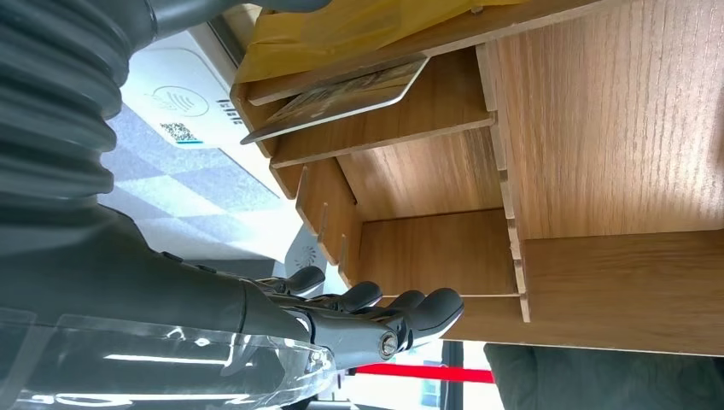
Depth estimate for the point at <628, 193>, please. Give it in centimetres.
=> 18.1 cm
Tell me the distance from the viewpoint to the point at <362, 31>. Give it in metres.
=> 0.136 m
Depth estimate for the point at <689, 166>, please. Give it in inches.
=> 6.5 in
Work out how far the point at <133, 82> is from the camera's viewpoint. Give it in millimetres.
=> 205 mm
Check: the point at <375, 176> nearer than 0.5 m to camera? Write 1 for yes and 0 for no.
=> 1
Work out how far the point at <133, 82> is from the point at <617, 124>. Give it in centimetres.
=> 24.8 cm
